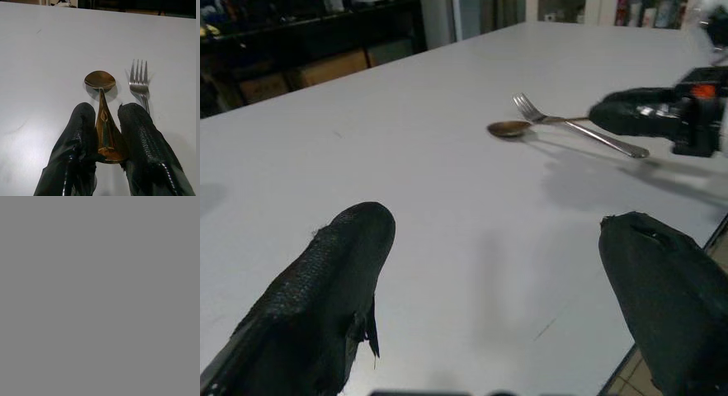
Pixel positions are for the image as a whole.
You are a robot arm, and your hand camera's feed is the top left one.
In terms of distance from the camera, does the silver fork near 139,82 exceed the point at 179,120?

yes

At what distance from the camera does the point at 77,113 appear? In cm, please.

Its depth is about 9 cm.

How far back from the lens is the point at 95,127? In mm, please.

90 mm, roughly.

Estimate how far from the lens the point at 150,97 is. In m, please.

The depth is 0.21 m.

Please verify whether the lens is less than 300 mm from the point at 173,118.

yes

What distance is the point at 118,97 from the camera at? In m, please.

Estimated at 0.21 m.

